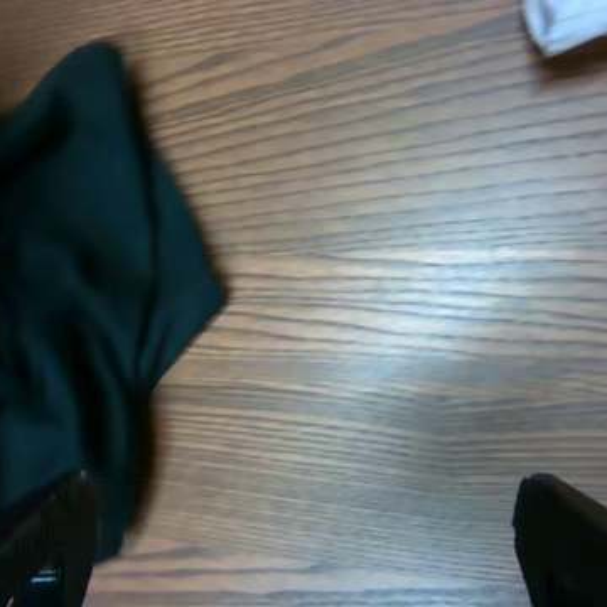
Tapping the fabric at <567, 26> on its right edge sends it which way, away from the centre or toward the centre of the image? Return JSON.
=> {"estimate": "toward the centre"}
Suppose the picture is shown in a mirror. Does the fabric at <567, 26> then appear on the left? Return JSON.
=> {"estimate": "yes"}
